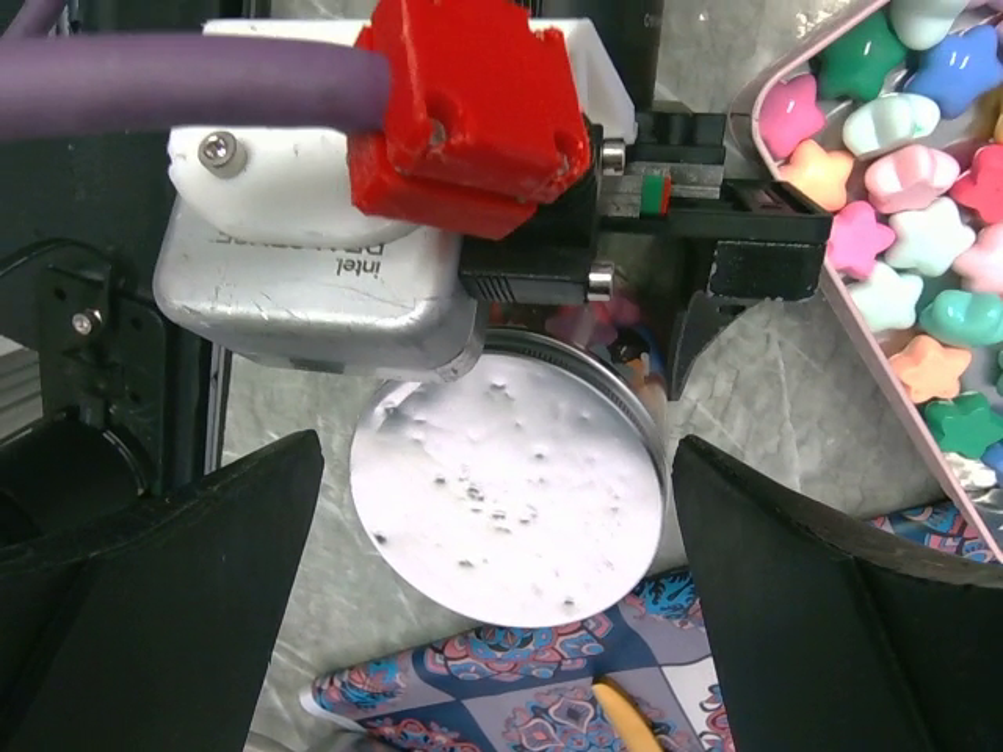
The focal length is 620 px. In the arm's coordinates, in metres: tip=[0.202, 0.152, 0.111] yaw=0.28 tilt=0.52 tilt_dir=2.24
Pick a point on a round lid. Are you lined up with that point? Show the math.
Round lid: pixel (506, 489)
Where the gripper would land: (493, 445)
Offset right in the picture ~ 0.003 m
Offset up in the picture ~ -0.011 m
Picture right, in the arm's axes = (cos(yaw), sin(yaw)) = (cos(0.28), sin(0.28)) = (0.961, 0.276)
Picture up, in the arm's axes = (-sin(yaw), cos(yaw)) = (-0.276, 0.961)
Move = offset right * picture right + offset up * picture up = 0.003 * (0.961, 0.276) + (-0.011) * (-0.276, 0.961) = (0.006, -0.010) m
New position = tip + move = (0.202, 0.152) + (0.006, -0.010) = (0.208, 0.142) m
Length of the move = sqrt(0.006**2 + (-0.010)**2) = 0.012 m
Lined up (within 0.02 m)? 0.012 < 0.02, so yes
